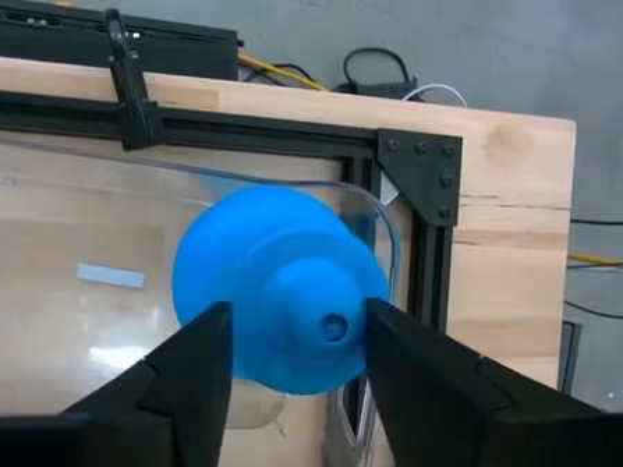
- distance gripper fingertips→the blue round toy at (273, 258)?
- 1.8 centimetres.
